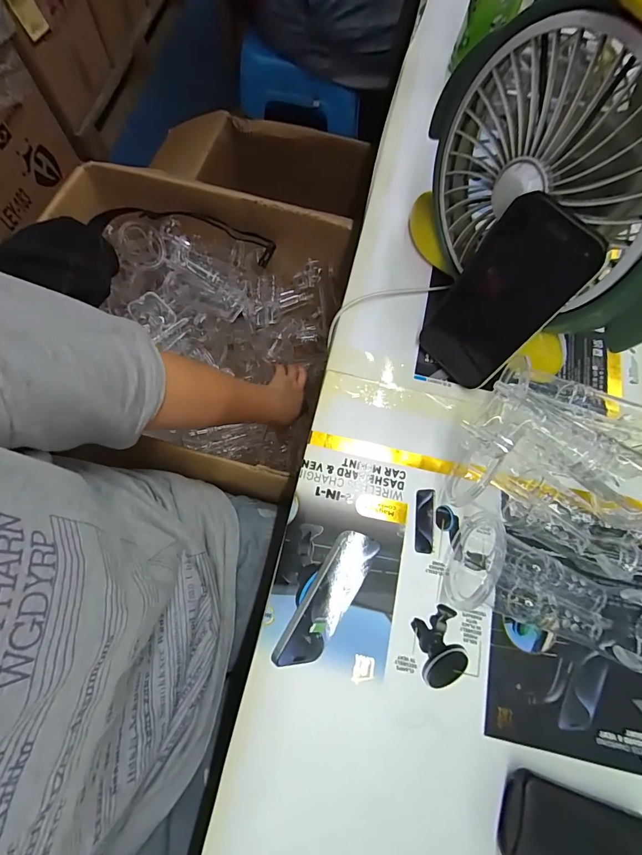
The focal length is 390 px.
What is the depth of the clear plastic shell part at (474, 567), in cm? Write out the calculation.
Edges: (488, 511), (460, 610)
Real span across the view: about 8.1 cm
Span in the image = sqrt((488 - 460)^2 + (610 - 511)^2) = 103 px
Depth = focal length * real span / span in the image = 390 * 8.1 / 103 = 30.7 cm
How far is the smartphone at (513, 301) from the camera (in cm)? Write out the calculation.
Edges: (577, 218), (433, 361)
Real span across the view: about 16.3 cm
Span in the image = sqrt((577 - 433)^2 + (361 - 218)^2) = 203 px
Depth = focal length * real span / span in the image = 390 * 16.3 / 203 = 31.3 cm
